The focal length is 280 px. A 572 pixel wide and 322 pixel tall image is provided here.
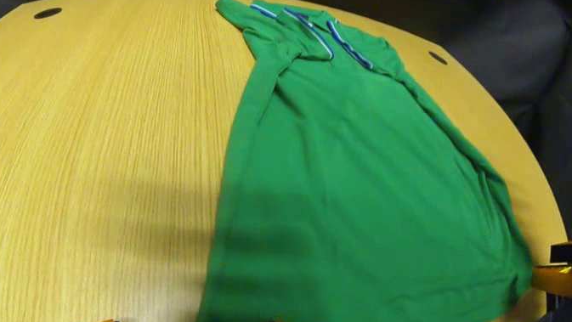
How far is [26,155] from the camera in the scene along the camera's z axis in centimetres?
12.0

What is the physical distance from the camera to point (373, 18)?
1.694ft

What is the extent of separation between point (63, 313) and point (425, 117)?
354 millimetres

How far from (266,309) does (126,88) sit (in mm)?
202

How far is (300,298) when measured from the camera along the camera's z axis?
13.2 centimetres

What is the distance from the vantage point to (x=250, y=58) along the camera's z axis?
0.815ft

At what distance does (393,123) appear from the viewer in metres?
0.242

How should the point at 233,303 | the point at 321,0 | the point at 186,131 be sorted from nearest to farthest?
1. the point at 233,303
2. the point at 186,131
3. the point at 321,0

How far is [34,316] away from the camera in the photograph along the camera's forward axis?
0.071 m

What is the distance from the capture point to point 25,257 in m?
0.086

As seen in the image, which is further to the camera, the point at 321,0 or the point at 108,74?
the point at 321,0

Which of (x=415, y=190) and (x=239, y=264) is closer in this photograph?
(x=239, y=264)

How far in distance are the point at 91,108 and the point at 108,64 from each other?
6.7cm

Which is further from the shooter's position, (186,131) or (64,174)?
(186,131)

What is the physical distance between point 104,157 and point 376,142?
7.93 inches

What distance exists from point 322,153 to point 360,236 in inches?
2.72

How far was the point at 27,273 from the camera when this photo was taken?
82 millimetres

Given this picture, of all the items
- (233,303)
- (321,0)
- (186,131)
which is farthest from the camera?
(321,0)

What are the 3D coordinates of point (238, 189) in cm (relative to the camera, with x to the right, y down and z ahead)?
(-2.8, 1.9, 15.6)

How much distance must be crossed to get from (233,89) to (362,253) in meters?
0.165

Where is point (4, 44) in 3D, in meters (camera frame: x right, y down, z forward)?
(-0.344, -0.205, 0.182)

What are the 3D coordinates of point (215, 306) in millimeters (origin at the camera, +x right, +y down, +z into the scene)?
(-31, 83, 115)

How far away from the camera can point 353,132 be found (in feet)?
0.707
